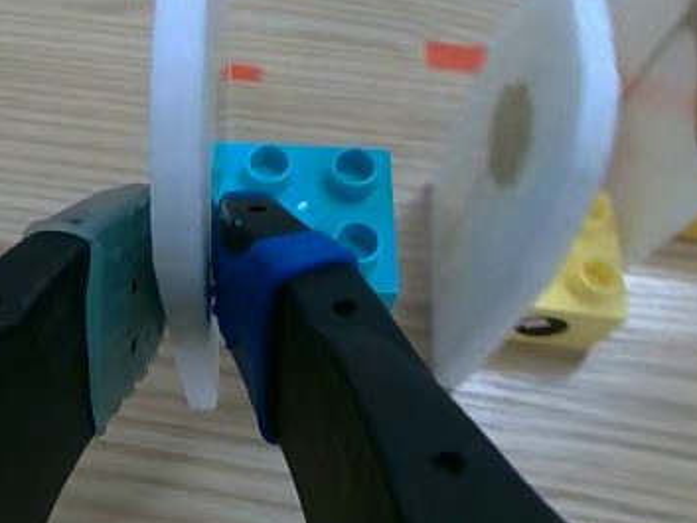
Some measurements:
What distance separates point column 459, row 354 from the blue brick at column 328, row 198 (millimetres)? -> The real-world distance between point column 459, row 354 and the blue brick at column 328, row 198 is approximately 42 millimetres.
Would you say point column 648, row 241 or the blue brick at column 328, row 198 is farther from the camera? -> For point column 648, row 241 versus the blue brick at column 328, row 198, the deeper object is point column 648, row 241.
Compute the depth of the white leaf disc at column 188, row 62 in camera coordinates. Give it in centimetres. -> From the viewpoint of this photo, the white leaf disc at column 188, row 62 is 9.1 centimetres away.
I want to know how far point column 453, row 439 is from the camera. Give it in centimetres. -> The distance from the camera to point column 453, row 439 is 7.1 centimetres.
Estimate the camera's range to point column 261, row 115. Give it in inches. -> Point column 261, row 115 lies at roughly 8.2 inches from the camera.
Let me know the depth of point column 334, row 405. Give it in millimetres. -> The distance from the camera to point column 334, row 405 is 80 millimetres.
